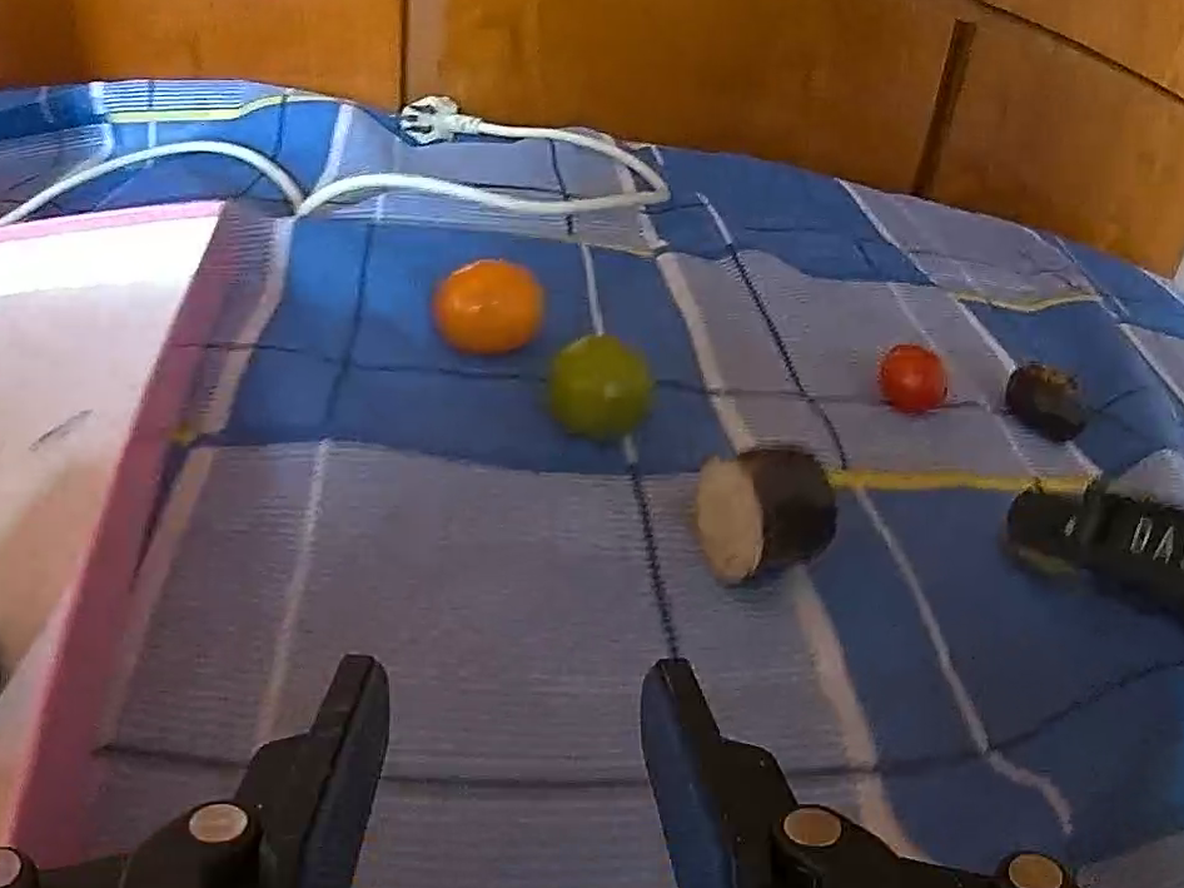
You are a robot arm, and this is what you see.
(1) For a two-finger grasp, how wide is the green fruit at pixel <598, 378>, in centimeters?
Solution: about 3.2 centimeters
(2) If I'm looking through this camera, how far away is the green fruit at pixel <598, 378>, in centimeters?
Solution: about 23.2 centimeters
